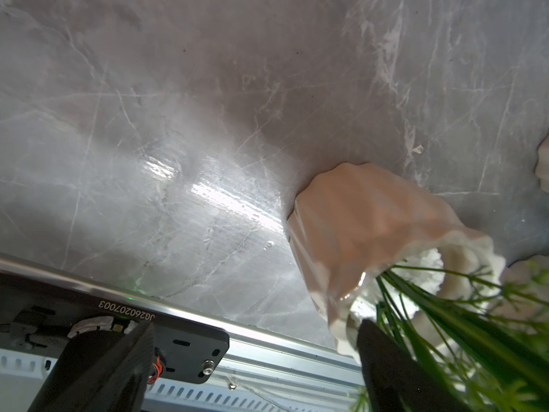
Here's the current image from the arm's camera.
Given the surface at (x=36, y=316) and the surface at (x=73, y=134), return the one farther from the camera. The surface at (x=36, y=316)
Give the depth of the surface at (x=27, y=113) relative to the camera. 118 mm
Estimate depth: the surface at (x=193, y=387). 214 mm
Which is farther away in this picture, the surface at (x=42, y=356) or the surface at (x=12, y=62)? The surface at (x=42, y=356)
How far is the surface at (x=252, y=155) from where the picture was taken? 152 mm
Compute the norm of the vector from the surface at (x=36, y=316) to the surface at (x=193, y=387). 141 mm
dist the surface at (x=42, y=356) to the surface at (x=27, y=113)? 167 mm
